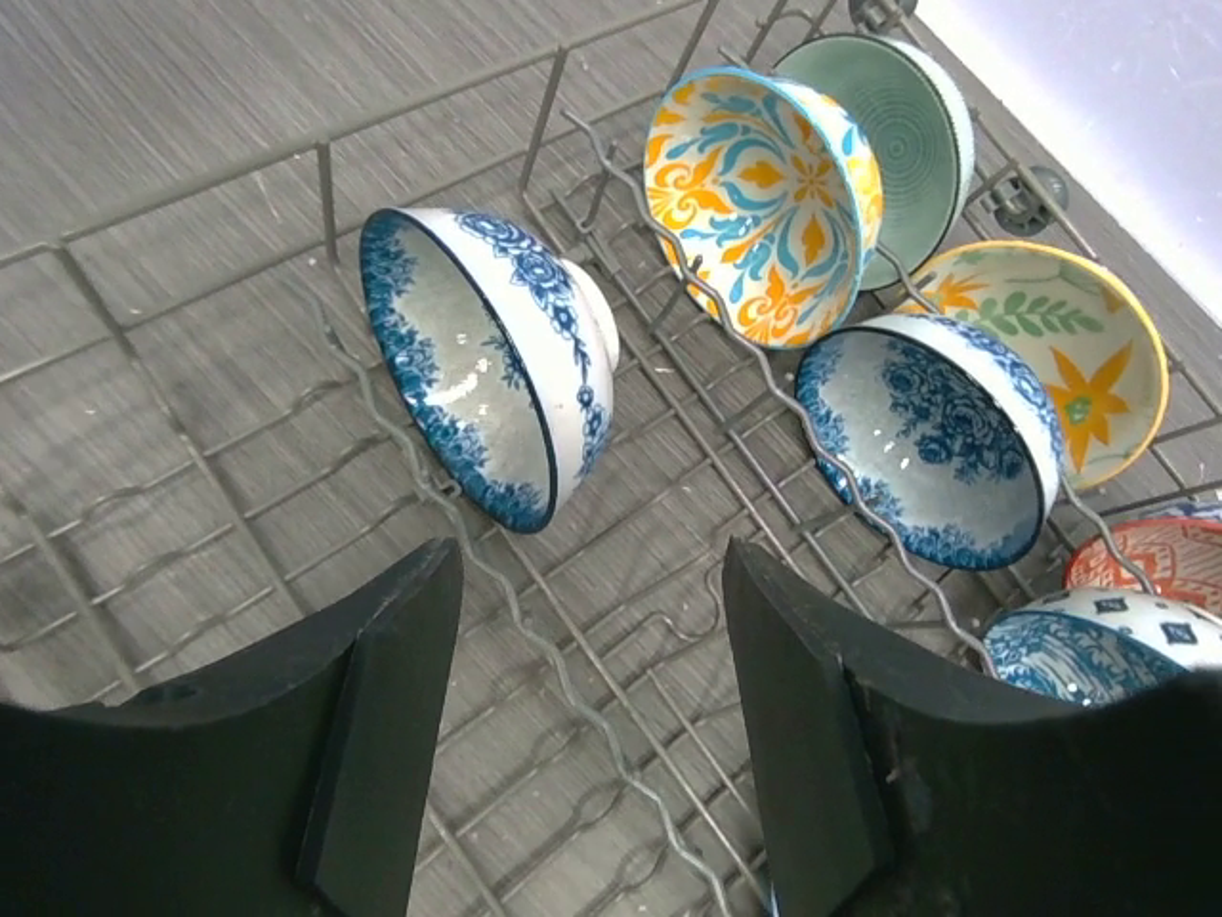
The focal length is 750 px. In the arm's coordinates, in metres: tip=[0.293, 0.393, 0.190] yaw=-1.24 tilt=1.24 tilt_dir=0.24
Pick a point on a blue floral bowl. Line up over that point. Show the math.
Blue floral bowl: at (506, 440)
Spot straight below the gripper: (486, 651)
Error right in the image ≈ 0.001 m
Error up in the image ≈ 0.079 m
Image right, in the arm's axes = (cos(yaw), sin(yaw)) = (cos(-1.24), sin(-1.24)) = (0.325, -0.946)
Image up, in the arm's axes = (-sin(yaw), cos(yaw)) = (0.946, 0.325)
Move = error right × image right + error up × image up = 0.001 × (0.325, -0.946) + 0.079 × (0.946, 0.325) = (0.075, 0.025) m
Target = tip + move = (0.293, 0.393) + (0.075, 0.025) = (0.368, 0.418) m
Distance to move = √(0.075² + 0.025²) = 0.079 m
Lined up before moving (within 0.02 m)? 0.079 ≥ 0.02, so no
